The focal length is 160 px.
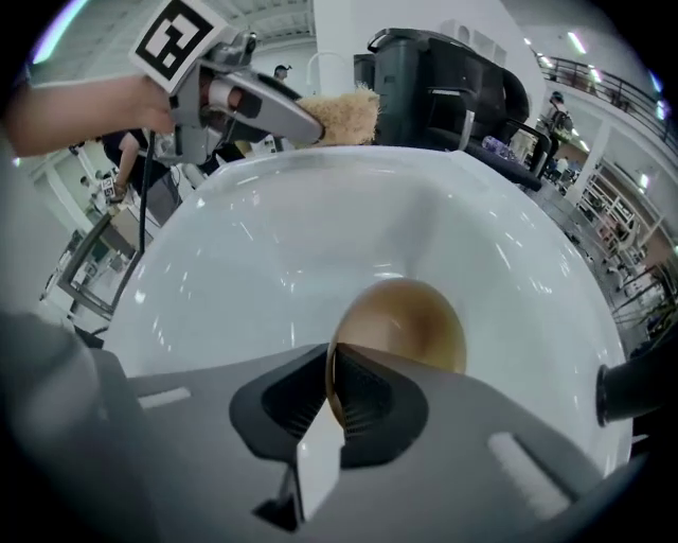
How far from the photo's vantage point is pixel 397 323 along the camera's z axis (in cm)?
13.8

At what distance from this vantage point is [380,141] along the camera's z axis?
0.920 meters

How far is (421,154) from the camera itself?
0.179 m

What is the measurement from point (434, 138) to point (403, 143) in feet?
1.018

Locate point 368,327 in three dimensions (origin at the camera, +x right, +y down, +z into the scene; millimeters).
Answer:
(29, 53, 133)

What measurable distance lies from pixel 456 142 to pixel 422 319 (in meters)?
0.717

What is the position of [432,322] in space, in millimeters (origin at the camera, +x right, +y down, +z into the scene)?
(90, 52, 130)

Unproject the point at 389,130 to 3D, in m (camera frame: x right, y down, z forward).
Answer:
(0.348, -0.872, 0.825)

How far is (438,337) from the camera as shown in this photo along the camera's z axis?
5.05 inches

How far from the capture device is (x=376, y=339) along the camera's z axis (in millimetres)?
133

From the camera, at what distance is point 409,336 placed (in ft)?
0.448

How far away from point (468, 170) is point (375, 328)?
0.229 metres

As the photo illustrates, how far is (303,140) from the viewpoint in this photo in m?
0.119

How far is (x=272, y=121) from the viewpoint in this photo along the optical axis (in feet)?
0.318

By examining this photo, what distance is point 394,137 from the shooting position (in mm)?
823
